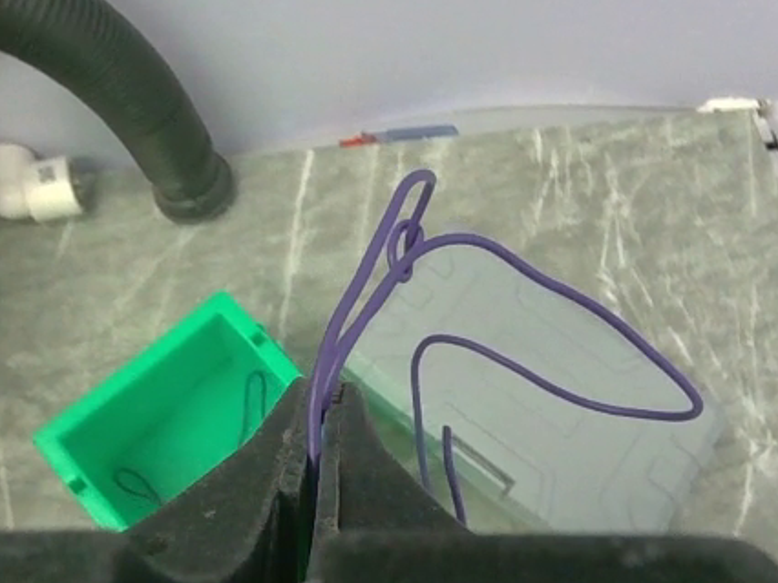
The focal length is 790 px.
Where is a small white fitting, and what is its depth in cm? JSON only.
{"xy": [30, 189], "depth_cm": 48.7}
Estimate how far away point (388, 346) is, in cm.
44.2
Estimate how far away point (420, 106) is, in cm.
53.8
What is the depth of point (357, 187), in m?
0.537
